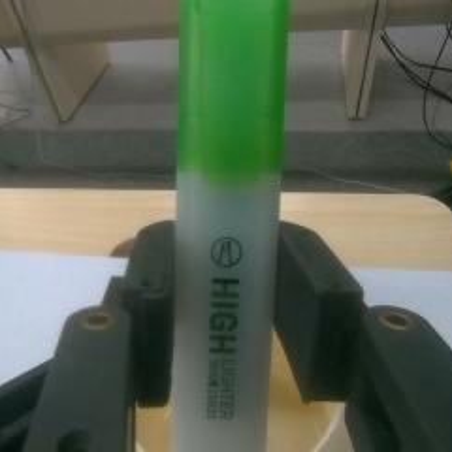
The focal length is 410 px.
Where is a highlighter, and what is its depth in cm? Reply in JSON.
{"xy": [230, 234], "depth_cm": 8.6}
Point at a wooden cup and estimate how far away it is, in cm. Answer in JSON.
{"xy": [315, 428], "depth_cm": 21.4}
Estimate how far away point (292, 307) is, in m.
0.083
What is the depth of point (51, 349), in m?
0.267
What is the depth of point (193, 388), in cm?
9.2
